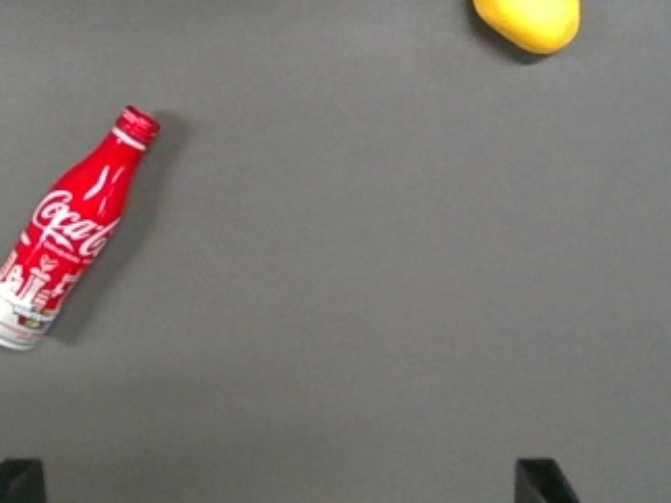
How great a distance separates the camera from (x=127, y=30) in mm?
572

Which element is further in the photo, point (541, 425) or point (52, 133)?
point (541, 425)

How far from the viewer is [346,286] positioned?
1.996 ft

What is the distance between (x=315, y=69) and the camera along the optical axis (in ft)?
1.906

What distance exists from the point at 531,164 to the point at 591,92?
70 millimetres

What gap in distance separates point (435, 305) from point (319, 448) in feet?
0.469

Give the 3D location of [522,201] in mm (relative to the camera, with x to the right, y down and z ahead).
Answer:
(141, -38, 603)

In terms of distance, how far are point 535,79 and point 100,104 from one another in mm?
322

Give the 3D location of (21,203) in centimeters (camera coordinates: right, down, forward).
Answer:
(-23.4, -3.6, 59.0)

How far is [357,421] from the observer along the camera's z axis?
0.626 meters

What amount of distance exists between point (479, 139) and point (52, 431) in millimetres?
395

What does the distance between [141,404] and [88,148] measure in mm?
200

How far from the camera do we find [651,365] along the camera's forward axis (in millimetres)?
628

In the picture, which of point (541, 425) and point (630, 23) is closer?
point (630, 23)

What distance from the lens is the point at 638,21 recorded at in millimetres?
584

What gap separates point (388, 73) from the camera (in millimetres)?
583

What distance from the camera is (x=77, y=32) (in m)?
0.571

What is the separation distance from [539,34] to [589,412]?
29.5cm

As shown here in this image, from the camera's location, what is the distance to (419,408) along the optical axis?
627 millimetres

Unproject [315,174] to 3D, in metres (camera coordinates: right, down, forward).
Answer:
(-0.015, -0.058, 0.594)

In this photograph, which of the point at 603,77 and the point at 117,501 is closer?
the point at 603,77
